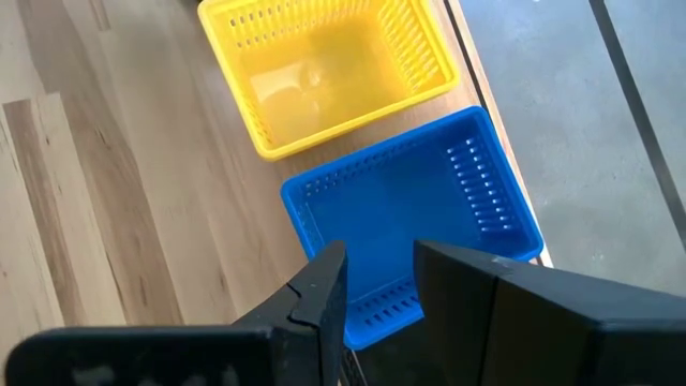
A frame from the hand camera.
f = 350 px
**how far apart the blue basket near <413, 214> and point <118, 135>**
27.6 cm.

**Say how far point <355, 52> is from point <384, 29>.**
3.5 cm.

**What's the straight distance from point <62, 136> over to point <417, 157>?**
31.7 cm.

